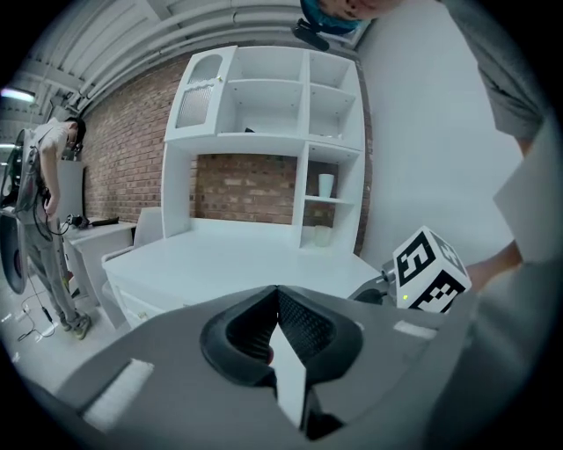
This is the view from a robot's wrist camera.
[INFO] straight-line distance the brick wall at pixel [250, 186] to the pale cup at pixel [325, 185] (meters): 0.494
[INFO] camera range to the spot at pixel [307, 226] (meters): 0.846
[INFO] proximity winner the brick wall at pixel [250, 186] vs the pale cup at pixel [325, 185]: pale cup
[INFO] depth to the spot at pixel [256, 229] (meters): 0.835
[INFO] the spot at pixel [331, 221] camera range (meters): 0.942
[INFO] lens-to-spot at pixel [198, 252] distance (meters): 0.497
[INFO] which farther the spot at pixel [190, 265] or the spot at pixel [385, 215]: spot at pixel [385, 215]
[INFO] distance from camera to the spot at pixel [242, 301] (meters): 0.076
